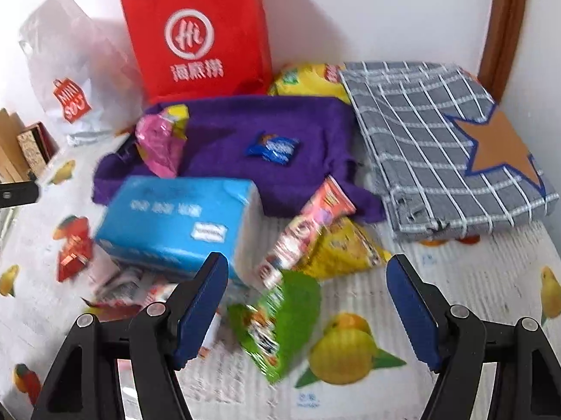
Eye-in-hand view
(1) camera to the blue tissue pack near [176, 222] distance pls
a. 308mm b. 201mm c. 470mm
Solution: b
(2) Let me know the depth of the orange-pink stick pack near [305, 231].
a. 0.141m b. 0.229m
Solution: b
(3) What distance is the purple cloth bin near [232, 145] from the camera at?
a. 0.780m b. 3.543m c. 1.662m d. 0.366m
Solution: d
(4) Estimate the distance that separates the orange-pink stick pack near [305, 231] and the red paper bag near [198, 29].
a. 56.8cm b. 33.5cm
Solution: b
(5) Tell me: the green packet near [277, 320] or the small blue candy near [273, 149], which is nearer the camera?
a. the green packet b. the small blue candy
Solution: a
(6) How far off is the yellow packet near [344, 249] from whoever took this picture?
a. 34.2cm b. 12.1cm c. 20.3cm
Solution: c
